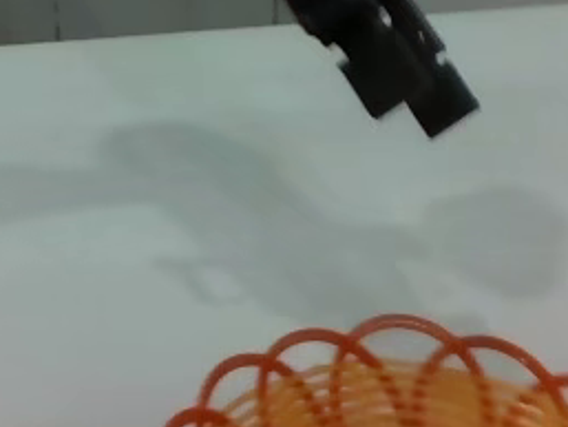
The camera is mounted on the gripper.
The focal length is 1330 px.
distance camera to point (381,195) (centimeters)	61.3
point (418,414) depth (from camera) (centimeters)	40.5
closer to camera (point (177,7) vs point (193,271))	point (193,271)
depth of point (266,324) (centimeters)	50.9
point (211,153) depth from viewpoint (centimeters)	64.8
depth to point (566,350) (centimeters)	50.3
